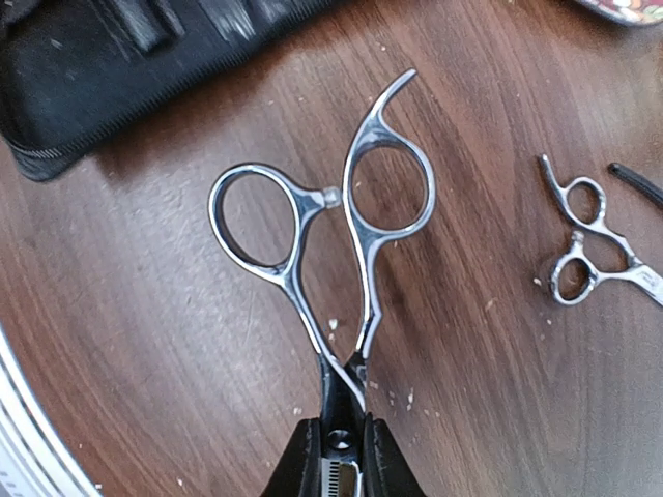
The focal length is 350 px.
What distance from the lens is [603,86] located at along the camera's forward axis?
0.413 ft

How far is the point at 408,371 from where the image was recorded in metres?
0.140

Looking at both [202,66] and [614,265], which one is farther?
[614,265]

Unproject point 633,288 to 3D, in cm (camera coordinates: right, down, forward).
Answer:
(15.7, 2.2, 13.9)

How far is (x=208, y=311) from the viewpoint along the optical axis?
0.136m

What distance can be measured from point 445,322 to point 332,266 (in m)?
0.052

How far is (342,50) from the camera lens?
0.124 m

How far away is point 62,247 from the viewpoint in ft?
0.430

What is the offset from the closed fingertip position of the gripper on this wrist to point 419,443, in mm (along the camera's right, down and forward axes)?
(37, 39, 53)

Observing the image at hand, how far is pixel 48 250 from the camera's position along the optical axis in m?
0.131

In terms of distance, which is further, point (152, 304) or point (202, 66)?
point (152, 304)

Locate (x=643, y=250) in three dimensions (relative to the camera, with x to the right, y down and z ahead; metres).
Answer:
(0.162, 0.002, 0.136)

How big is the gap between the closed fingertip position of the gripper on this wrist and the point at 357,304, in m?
0.055

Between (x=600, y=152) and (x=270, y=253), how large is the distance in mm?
157

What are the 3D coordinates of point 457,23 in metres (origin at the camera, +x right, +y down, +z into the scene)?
(0.051, -0.095, 0.122)

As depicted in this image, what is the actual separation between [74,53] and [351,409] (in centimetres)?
17.3

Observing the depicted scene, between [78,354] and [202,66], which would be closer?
[202,66]

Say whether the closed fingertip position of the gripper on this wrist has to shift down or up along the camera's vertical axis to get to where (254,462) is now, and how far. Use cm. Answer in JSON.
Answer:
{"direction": "down", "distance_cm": 5.0}

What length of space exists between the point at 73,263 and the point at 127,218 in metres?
0.040

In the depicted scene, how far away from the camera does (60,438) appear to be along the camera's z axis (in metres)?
0.144

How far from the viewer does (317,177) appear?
0.130m

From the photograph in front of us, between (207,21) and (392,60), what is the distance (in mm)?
74

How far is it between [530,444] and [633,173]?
0.150m

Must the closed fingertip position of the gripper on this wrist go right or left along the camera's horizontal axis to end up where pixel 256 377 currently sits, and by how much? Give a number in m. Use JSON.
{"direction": "left", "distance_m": 0.036}

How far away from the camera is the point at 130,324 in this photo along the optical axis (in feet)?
0.446
